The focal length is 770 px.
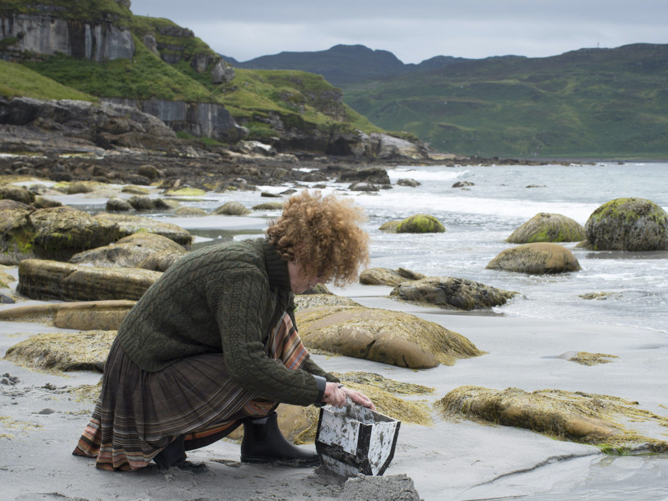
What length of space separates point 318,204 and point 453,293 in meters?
6.27

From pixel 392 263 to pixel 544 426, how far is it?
9.26 meters

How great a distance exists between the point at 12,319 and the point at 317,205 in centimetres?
504

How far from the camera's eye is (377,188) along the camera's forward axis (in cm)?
4607

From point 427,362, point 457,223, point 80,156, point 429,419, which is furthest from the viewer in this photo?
point 80,156

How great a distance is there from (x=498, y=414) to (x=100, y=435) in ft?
7.85

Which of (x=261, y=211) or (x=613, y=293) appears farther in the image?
(x=261, y=211)

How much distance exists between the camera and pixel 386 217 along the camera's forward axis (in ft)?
83.5

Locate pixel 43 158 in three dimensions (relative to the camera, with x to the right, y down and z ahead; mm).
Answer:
(-20107, -6362, 55883)

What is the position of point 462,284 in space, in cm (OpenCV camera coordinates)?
(166, 43, 981)

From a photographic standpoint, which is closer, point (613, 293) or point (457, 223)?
point (613, 293)

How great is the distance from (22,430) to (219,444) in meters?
1.03

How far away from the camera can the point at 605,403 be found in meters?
5.04

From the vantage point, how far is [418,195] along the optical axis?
135 ft

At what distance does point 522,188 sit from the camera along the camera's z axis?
162 feet

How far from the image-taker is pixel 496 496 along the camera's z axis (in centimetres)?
359

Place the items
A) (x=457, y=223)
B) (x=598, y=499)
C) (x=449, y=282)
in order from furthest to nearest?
(x=457, y=223) → (x=449, y=282) → (x=598, y=499)

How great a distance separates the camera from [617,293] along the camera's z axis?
34.8ft

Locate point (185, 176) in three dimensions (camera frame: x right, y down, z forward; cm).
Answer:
(-870, -434, 4661)

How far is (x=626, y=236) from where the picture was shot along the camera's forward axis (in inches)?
616

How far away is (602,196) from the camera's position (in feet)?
134

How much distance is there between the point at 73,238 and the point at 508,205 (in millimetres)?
23511

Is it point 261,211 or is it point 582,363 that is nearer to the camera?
point 582,363
